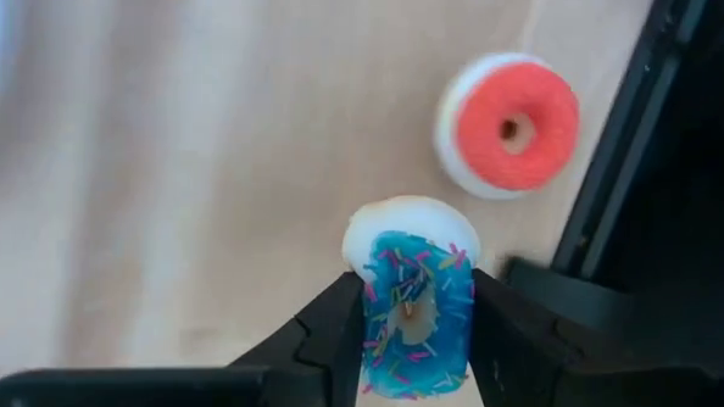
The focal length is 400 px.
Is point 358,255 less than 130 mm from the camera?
yes
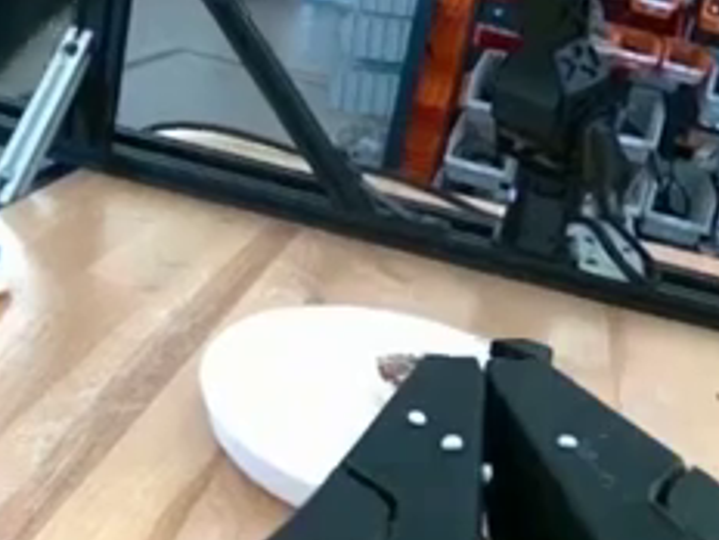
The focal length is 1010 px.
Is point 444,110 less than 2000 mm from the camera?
no
